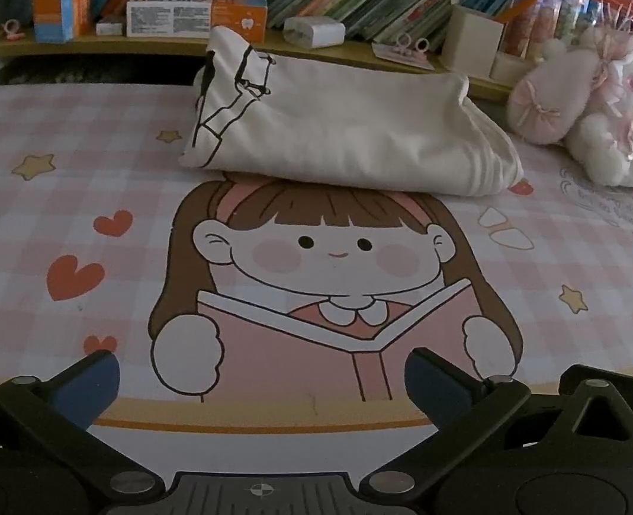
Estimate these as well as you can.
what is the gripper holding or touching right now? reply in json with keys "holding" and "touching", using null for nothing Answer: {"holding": null, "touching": null}
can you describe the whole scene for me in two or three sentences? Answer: a folded cream cloth with a black line drawing on it lies on a pink checked surface printed with hearts, stars and a cartoon girl reading a book. behind it is a shelf with books, small boxes and other bits, and a fluffy pink and white plush with bows sits at the right. the black gripper's open jaws are at the bottom of the view.
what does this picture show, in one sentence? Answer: an open black gripper faces a folded cream cloth lying on a pink checked mat with a cartoon girl on it, with a cluttered shelf behind.
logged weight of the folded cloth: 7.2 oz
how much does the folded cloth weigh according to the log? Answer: the log puts the folded cloth at 7.2 oz.
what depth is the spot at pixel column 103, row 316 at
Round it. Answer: Around 20 cm
